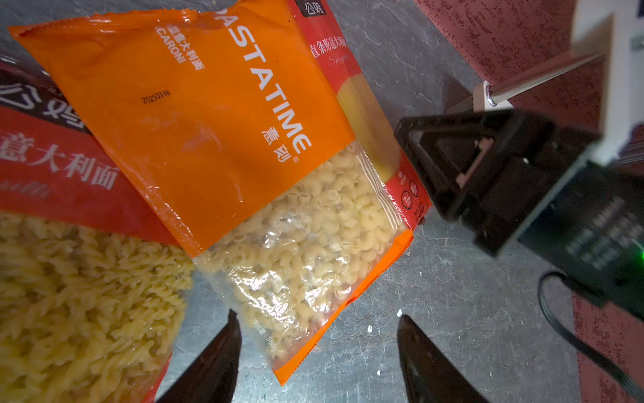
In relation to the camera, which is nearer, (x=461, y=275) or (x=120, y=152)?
(x=120, y=152)

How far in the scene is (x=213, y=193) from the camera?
157 millimetres

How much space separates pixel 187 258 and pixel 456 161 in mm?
195

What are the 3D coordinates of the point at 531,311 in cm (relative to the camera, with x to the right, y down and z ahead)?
(41.6, 20.5, 44.4)

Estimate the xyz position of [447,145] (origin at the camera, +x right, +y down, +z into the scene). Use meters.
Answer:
(0.085, -0.034, 0.151)

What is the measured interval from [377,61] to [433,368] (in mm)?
347

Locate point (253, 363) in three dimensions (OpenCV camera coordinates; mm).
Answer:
(-54, 123, 183)

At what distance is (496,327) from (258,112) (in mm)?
470

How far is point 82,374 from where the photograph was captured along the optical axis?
4.40 inches

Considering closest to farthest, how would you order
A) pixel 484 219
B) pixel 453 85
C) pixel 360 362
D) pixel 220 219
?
pixel 484 219, pixel 220 219, pixel 360 362, pixel 453 85

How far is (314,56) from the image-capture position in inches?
8.87

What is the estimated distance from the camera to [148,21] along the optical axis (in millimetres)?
155

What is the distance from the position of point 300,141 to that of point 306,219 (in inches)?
2.36

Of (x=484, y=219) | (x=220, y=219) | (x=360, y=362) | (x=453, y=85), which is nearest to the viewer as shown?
(x=484, y=219)

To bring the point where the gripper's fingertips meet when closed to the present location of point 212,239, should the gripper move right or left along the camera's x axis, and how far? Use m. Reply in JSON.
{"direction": "left", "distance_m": 0.072}

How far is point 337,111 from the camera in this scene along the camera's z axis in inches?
8.43

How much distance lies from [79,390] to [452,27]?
0.647 metres

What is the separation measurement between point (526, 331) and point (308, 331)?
47.6cm

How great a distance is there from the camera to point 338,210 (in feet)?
0.663

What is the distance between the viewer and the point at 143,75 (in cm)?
14.4

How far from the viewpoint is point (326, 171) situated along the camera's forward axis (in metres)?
0.198

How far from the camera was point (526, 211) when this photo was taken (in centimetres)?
10.6

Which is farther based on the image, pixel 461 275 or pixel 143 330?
pixel 461 275

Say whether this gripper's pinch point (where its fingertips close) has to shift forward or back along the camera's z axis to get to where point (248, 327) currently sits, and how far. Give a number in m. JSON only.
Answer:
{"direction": "forward", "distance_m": 0.072}

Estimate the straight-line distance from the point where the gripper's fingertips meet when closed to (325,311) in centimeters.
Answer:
10.5

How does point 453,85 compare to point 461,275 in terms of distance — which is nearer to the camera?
point 461,275

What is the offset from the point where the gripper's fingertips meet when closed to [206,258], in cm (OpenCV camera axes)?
(-7.5, -1.4, 5.9)
